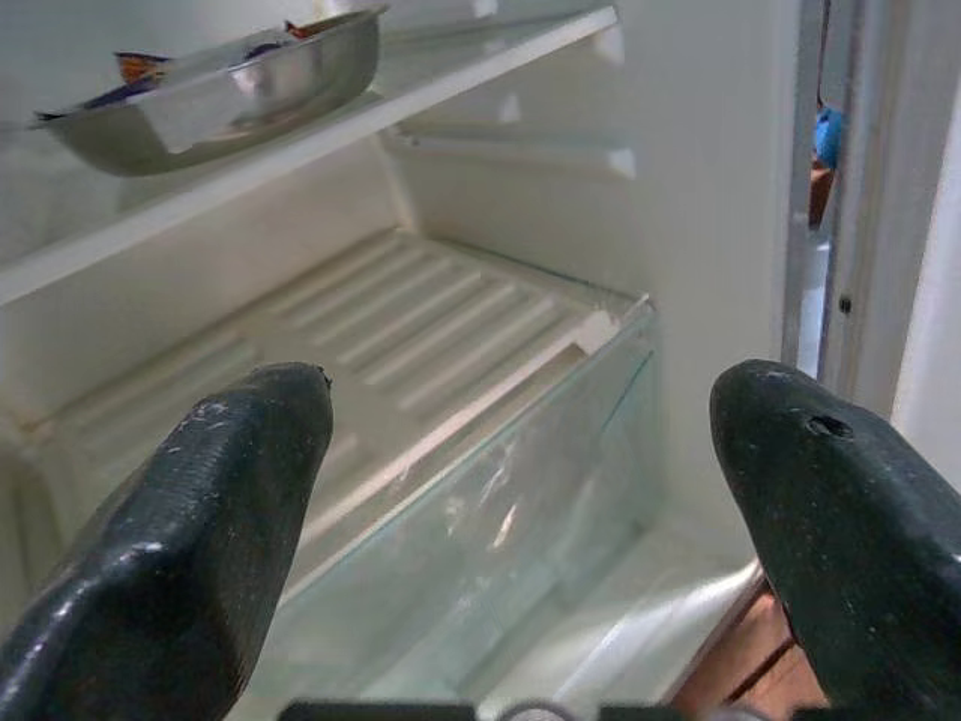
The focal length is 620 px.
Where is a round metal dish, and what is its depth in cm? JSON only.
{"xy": [298, 81], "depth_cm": 24.3}
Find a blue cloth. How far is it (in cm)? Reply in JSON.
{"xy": [826, 143], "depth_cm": 28.9}
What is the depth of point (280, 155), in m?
0.234
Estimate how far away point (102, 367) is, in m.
0.469
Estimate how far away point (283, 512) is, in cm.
8.1
